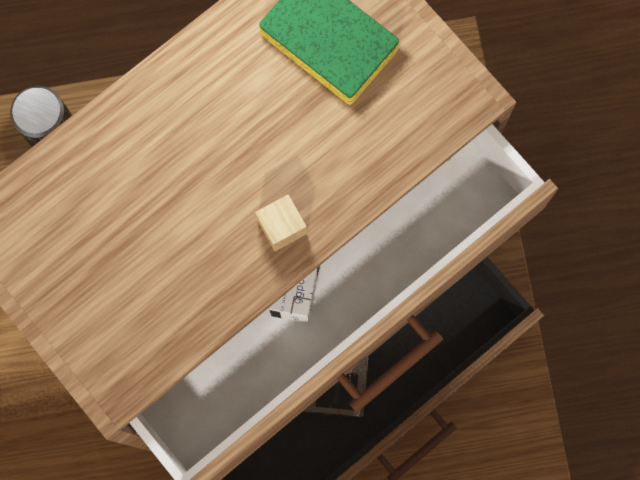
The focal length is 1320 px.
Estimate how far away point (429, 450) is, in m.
1.59
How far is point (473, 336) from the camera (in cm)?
166.2
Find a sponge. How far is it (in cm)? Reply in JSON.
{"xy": [331, 42], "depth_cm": 117.8}
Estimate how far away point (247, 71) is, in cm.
120.1
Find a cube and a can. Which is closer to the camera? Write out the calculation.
Cube: pixel (281, 222), depth ≈ 114.0 cm
Can: pixel (38, 113), depth ≈ 161.4 cm
Comparison: 114.0 < 161.4
Closer: cube
